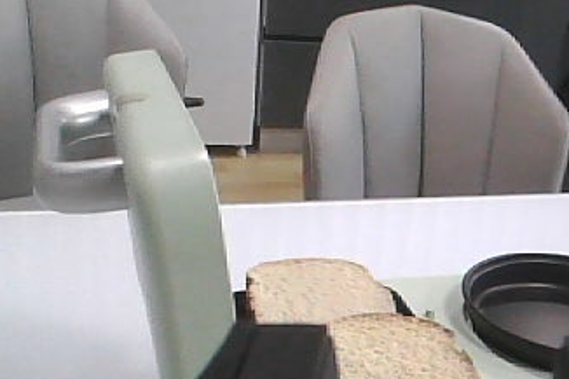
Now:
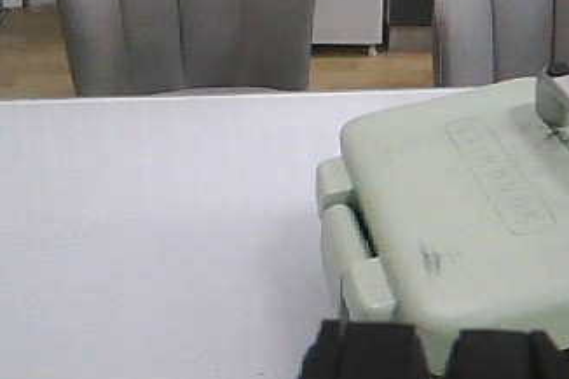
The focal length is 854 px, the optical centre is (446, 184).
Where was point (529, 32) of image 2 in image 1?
[399, 143]
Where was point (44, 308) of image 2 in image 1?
out of view
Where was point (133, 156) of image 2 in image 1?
out of view
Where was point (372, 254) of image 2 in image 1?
out of view
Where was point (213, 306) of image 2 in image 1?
out of view
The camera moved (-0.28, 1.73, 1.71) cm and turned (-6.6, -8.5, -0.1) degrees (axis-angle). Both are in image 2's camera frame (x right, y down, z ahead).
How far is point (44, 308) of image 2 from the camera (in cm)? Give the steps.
In image 1: out of view, so can't triangulate
Depth ≈ 55.6 cm
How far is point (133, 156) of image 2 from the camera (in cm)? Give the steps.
In image 1: out of view, so can't triangulate
Depth ≈ 76.5 cm
